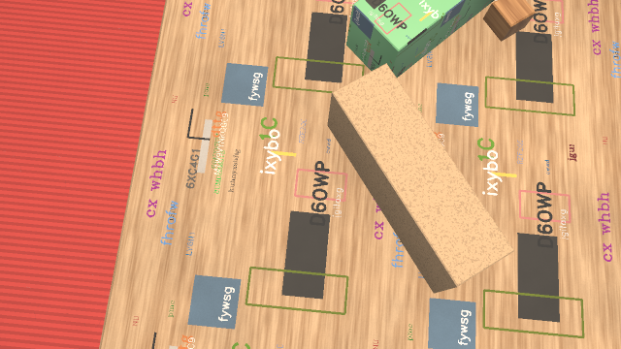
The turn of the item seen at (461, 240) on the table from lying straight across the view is 60°.
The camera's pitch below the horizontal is 74°.
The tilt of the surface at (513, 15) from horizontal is 1°.
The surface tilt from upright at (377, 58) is 0°.
